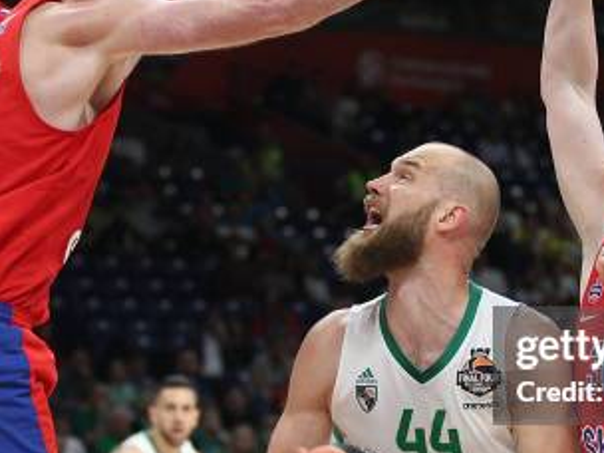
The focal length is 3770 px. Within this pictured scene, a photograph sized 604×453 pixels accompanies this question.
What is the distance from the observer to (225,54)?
43.4 m

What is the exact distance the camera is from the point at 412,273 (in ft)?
32.4

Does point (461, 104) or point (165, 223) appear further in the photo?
point (461, 104)

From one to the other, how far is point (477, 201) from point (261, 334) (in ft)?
80.7

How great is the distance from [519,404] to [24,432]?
128 cm

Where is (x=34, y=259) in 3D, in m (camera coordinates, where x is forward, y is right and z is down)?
(9.45, -0.67, 0.08)

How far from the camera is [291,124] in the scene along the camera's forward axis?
4267 cm

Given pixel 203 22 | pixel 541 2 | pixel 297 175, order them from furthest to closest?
pixel 541 2 → pixel 297 175 → pixel 203 22

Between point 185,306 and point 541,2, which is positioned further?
point 541,2

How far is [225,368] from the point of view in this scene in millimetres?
32739

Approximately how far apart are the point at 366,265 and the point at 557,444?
0.72 meters

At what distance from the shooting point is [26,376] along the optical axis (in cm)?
932

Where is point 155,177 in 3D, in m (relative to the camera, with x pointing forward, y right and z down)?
(37.92, -1.47, -0.49)

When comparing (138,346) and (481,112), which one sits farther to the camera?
(481,112)

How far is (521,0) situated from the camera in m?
50.4

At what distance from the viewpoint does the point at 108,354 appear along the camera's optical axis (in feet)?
101

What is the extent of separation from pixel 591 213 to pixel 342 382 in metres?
1.13

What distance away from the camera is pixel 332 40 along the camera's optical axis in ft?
148

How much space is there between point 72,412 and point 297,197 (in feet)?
38.8

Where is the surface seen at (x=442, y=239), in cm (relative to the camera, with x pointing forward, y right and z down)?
(991, 37, 3)

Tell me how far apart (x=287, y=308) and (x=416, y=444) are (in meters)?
25.6

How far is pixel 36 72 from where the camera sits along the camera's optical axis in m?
9.45

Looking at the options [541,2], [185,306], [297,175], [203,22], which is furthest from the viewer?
[541,2]
